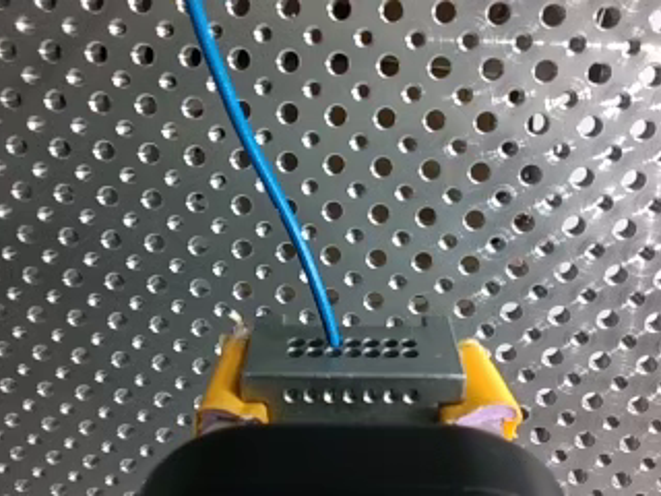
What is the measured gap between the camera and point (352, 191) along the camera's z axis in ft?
0.847

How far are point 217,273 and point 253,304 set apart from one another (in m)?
0.020

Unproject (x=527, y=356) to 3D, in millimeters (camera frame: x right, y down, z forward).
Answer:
(85, 47, 265)

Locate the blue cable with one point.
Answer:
(265, 176)

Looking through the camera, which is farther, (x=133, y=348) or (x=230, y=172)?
(x=133, y=348)

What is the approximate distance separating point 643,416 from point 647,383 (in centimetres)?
1.6

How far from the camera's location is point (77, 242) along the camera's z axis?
0.278 m

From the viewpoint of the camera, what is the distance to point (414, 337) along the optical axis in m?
0.113

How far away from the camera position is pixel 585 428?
0.889 feet

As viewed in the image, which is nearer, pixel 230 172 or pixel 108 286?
pixel 230 172

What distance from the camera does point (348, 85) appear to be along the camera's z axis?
243 mm

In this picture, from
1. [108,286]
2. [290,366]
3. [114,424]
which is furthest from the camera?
[114,424]

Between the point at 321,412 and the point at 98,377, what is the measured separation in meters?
0.218

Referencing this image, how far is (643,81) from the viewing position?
0.754ft

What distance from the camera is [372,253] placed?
0.266 m

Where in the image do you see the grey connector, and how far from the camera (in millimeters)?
(350, 358), 109 millimeters

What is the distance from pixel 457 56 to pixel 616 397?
158mm

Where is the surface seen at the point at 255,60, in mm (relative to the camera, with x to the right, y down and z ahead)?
(-29, -73, 247)

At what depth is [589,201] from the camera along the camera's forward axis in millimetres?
242

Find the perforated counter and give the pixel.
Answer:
[626, 207]
